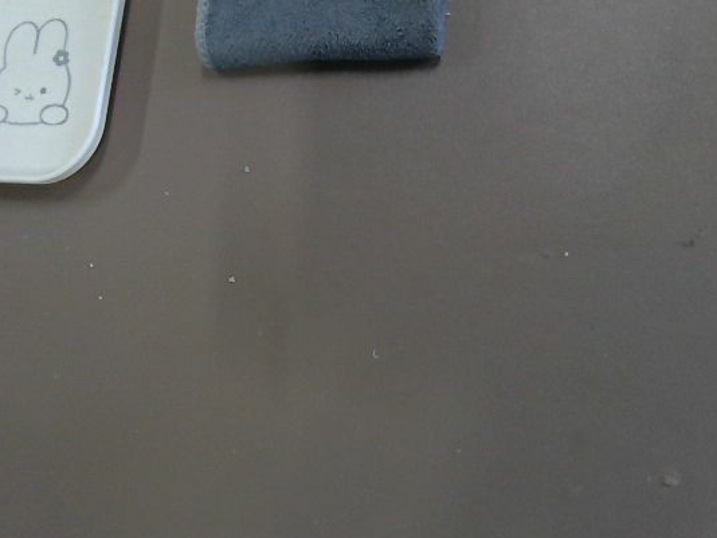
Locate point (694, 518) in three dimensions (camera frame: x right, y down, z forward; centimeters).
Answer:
(12.9, 9.6, 23.9)

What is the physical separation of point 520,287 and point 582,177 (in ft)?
0.18

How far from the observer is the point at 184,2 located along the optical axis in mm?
335

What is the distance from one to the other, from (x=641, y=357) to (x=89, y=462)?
10.22 inches

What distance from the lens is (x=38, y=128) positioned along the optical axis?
34.1 cm

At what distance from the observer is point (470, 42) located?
0.29m

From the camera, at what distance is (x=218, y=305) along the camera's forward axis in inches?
11.83

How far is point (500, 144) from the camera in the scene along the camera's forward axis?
11.06 inches

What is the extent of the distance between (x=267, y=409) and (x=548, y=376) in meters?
0.13

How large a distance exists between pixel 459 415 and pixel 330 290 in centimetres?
8.0

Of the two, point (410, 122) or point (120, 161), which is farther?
point (120, 161)

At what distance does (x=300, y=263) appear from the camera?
0.29 m

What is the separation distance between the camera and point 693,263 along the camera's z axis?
0.25 metres

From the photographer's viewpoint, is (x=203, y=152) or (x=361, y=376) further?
(x=203, y=152)

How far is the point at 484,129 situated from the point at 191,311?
164 millimetres

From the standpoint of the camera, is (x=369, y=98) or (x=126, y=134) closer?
(x=369, y=98)

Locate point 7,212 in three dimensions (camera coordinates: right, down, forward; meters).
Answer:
(-0.195, -0.031, 0.340)

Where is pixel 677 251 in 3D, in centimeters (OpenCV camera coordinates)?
(13.0, -0.7, 25.6)

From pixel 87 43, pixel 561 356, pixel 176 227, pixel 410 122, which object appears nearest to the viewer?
pixel 561 356

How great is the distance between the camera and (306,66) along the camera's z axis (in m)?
0.31

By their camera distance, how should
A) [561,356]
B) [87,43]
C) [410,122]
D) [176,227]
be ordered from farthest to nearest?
[87,43] > [176,227] > [410,122] > [561,356]

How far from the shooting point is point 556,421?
0.842ft

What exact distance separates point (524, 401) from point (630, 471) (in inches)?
1.87
